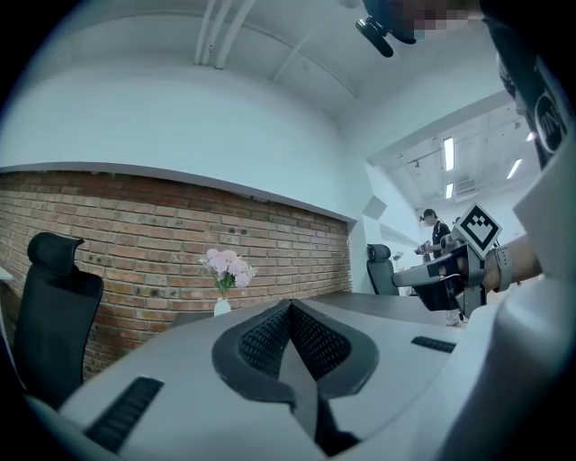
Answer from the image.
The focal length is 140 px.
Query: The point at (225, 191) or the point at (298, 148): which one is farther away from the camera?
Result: The point at (298, 148), I'd say.
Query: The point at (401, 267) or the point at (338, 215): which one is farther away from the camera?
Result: The point at (401, 267), I'd say.
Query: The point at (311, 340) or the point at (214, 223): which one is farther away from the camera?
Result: The point at (214, 223), I'd say.
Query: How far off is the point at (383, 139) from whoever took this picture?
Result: I'd estimate 117.6 centimetres.
